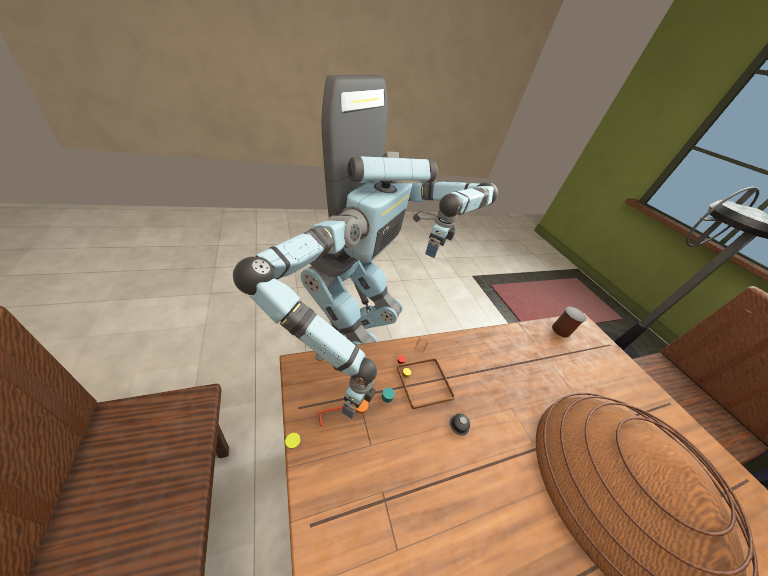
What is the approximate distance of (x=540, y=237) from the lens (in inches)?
163.34

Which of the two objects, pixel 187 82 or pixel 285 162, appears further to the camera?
pixel 285 162

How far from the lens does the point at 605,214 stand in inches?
132.21

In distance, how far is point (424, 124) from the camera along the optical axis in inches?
182.70

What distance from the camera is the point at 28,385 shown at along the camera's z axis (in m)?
0.817

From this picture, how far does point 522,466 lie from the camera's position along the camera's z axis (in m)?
0.963

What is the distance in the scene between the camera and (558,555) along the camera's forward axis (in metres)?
0.803

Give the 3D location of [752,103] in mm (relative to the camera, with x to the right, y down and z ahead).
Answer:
(2893, -1448, 2273)

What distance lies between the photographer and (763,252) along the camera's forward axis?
2274 millimetres

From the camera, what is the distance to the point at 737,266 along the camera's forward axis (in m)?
2.421

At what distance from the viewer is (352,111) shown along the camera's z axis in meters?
1.033

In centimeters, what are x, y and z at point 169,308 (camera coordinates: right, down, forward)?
(-157.1, 15.0, 212.1)

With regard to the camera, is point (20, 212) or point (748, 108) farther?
point (20, 212)

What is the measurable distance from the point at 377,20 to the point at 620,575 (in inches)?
198.31

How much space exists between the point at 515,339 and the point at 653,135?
121.78 inches

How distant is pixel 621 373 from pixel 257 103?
4.674 metres

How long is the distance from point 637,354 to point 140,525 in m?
3.546

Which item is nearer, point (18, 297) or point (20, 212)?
point (18, 297)

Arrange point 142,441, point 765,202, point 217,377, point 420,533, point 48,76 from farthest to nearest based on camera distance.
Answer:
point 48,76
point 765,202
point 217,377
point 142,441
point 420,533

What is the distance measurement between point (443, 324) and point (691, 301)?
2376 millimetres

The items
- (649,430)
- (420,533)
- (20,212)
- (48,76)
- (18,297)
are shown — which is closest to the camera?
(420,533)

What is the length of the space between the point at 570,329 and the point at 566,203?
308.1 centimetres

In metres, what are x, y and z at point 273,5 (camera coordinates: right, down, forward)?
(-1.244, -3.180, 3.259)
